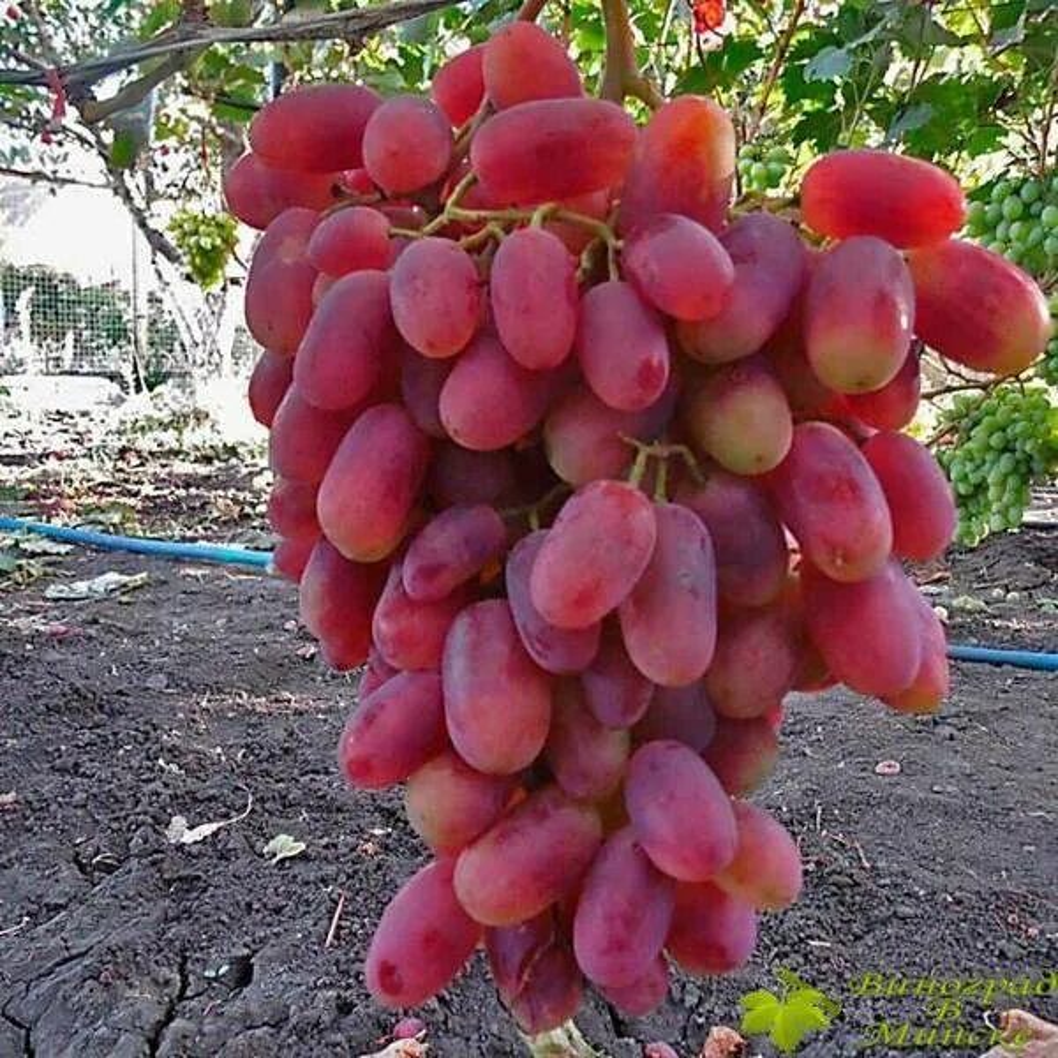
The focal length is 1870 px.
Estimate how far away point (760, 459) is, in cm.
40.2
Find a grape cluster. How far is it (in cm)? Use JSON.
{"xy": [593, 494], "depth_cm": 39.5}
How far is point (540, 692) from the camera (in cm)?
41.2
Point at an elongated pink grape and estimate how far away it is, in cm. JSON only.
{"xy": [674, 602], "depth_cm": 39.8}
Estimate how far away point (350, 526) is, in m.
0.415
